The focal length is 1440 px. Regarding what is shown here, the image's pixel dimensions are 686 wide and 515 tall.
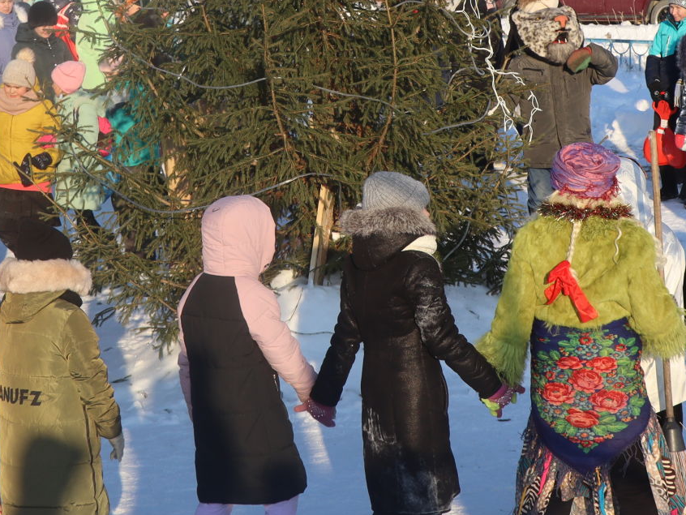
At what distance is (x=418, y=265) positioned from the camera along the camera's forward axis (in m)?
4.54

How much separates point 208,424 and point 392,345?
66 centimetres

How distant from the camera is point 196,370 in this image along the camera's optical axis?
4756 mm

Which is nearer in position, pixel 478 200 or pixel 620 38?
pixel 478 200

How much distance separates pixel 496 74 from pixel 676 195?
3.99m

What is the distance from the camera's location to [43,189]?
26.7 feet

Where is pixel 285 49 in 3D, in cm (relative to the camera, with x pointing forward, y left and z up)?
(723, 29, 105)

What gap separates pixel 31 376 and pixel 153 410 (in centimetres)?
260

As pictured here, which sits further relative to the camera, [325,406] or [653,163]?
[653,163]

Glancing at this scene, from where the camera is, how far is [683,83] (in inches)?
413

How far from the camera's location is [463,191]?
7.65 meters

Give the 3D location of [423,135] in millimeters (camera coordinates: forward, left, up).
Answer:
(7425, -416, 628)

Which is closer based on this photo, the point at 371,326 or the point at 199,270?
the point at 371,326

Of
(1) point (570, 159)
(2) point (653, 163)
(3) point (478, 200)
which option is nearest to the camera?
(1) point (570, 159)

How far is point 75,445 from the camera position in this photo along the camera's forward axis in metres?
4.83

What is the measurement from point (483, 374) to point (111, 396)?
4.03 ft

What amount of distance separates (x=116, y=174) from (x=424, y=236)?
3368mm

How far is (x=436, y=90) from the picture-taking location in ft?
24.4

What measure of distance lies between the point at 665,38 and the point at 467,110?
3.76 meters

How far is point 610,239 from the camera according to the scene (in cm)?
451

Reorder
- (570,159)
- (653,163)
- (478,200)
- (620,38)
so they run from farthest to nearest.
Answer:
(620,38) → (478,200) → (653,163) → (570,159)

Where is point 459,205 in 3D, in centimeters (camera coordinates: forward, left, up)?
(760, -61, 27)

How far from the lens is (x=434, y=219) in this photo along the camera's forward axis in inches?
298
